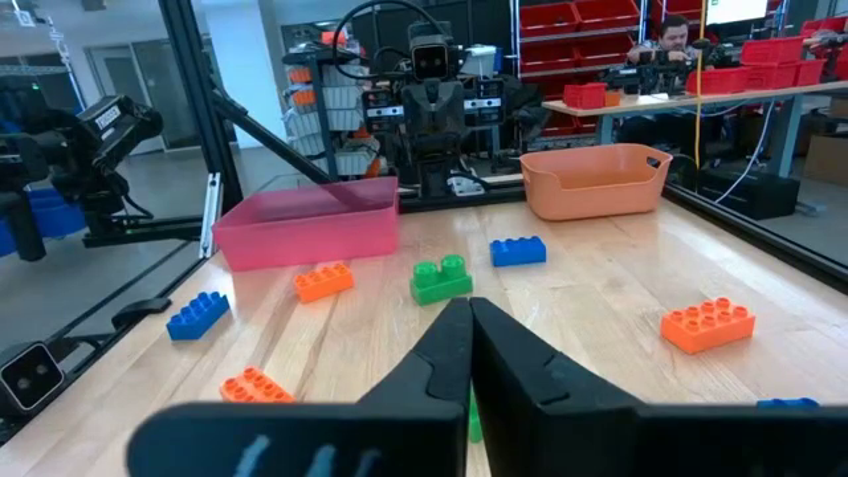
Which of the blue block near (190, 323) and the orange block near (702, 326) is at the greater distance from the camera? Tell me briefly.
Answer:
Probably the blue block.
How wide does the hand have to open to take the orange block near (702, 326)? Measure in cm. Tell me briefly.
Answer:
That'd be about 3.7 centimetres.
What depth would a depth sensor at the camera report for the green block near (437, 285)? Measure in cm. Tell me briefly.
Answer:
44.8 centimetres.
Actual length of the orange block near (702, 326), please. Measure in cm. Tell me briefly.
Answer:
I'd put the orange block near (702, 326) at 6.9 centimetres.
